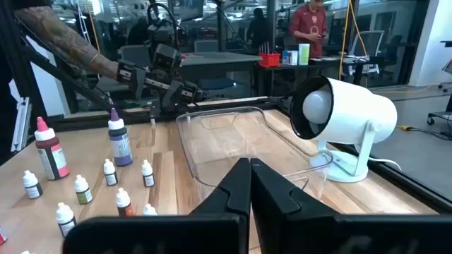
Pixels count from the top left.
**Question:** If the image were flipped so that left becomes right, which side of the white-capped bottle @ <110, 175> would the small bottle @ <33, 190> be on, left or right?
[a] right
[b] left
**Answer:** [a]

**Question:** Imagine showing someone this image flipped left-to-right; which object would they see farther right, the small bottle @ <33, 190> or the white-capped bottle @ <110, 175>?
[a] the small bottle
[b] the white-capped bottle
**Answer:** [a]

